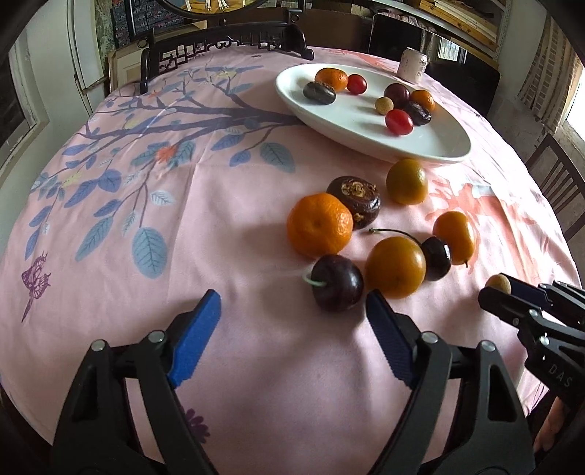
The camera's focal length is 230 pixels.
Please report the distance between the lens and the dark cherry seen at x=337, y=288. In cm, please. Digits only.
10.7
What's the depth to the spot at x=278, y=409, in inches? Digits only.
3.4
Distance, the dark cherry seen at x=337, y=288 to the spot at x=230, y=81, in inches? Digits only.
13.9
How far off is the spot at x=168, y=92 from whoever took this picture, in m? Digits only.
0.287
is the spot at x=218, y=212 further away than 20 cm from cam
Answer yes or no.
no
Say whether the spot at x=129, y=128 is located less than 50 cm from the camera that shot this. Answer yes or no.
yes
